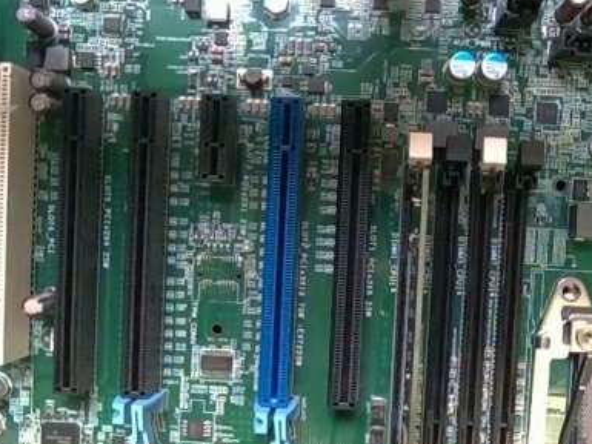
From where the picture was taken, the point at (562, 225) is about 18 cm away.
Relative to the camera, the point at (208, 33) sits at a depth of 19 cm.
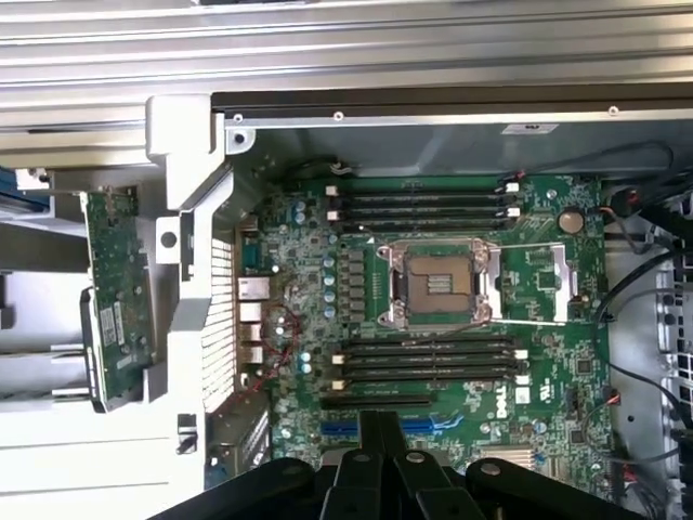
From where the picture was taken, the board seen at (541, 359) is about 36 cm away.
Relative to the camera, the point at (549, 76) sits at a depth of 38 cm.
